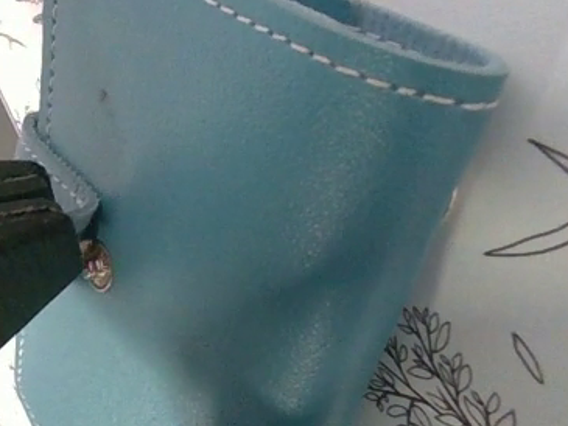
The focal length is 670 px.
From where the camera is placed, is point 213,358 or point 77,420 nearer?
point 213,358

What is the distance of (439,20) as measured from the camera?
3.11 inches

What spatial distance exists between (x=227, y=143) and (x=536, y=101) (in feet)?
0.11

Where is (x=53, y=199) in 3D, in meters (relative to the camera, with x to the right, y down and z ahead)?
(-0.035, -0.002, 0.097)

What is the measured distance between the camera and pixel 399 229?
0.07m

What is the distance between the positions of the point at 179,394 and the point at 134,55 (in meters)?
0.05

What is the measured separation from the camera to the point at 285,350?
84mm

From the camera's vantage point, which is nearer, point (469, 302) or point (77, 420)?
point (469, 302)

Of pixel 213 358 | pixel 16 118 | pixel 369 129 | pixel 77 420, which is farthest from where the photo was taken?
pixel 16 118

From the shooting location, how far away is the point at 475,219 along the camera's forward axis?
0.261ft

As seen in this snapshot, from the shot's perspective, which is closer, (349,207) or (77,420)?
(349,207)

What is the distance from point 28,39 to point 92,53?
59 millimetres

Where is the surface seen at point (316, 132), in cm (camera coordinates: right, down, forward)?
(0.3, -0.9, 7.4)

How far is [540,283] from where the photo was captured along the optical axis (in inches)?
2.97

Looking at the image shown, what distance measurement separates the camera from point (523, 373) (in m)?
0.08

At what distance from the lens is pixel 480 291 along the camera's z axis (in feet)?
0.26

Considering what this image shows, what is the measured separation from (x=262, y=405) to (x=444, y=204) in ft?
0.12

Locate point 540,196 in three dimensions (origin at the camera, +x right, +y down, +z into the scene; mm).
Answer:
(26, -2, 74)

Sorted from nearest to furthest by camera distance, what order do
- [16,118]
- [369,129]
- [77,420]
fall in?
[369,129]
[77,420]
[16,118]

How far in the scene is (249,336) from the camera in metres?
0.09

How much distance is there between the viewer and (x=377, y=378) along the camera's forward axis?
0.09 metres

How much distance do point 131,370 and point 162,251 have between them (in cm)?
2.5
